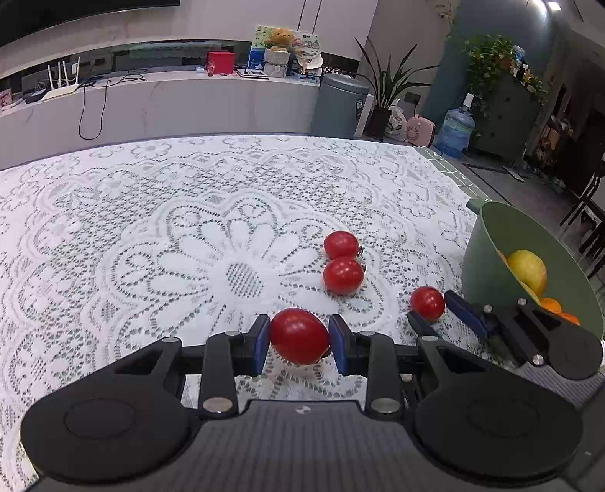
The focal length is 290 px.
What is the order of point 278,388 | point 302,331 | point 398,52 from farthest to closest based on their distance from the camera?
point 398,52 > point 278,388 > point 302,331

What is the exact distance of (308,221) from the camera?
11.78 inches

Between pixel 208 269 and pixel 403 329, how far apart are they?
168 millimetres

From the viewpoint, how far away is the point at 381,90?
66.47 inches

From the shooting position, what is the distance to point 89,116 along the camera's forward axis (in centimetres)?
99.2

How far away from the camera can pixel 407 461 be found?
0.039 metres

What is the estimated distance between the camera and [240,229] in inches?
10.52

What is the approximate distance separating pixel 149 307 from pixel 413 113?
248.5 cm

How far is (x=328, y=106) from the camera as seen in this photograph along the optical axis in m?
1.356

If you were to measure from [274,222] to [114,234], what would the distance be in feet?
0.526

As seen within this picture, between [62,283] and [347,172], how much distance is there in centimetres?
38.1

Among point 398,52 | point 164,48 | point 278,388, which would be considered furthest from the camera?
point 398,52

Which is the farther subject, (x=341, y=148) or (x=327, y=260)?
(x=341, y=148)

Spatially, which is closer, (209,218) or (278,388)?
(278,388)

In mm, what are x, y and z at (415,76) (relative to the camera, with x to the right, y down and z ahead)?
(897, -1351, 1857)

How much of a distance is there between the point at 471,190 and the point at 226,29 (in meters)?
1.509

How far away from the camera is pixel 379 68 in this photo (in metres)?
1.596

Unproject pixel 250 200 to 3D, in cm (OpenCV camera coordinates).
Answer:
(-5.6, -4.9, 30.6)

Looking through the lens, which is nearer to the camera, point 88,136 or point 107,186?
point 107,186

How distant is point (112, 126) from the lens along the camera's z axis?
3.587 ft

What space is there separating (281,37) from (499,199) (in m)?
1.836

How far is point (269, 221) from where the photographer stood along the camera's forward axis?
0.939 feet

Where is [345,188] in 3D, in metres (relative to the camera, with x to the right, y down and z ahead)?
(0.057, -0.075, 0.367)
